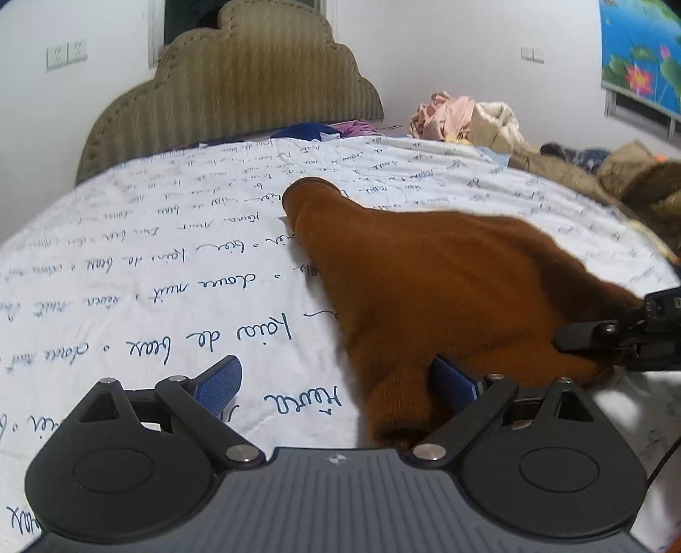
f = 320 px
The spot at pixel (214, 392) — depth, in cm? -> The camera is 11.1 cm from the spot at pixel (214, 392).
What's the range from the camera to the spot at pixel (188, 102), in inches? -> Estimated at 42.4 in.
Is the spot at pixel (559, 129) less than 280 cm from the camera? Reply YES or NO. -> YES
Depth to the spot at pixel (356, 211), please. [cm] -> It's about 29.0 cm away.
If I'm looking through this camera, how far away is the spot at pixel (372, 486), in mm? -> The spot at pixel (372, 486) sits about 51 mm away.
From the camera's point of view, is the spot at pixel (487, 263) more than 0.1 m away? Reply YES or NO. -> YES
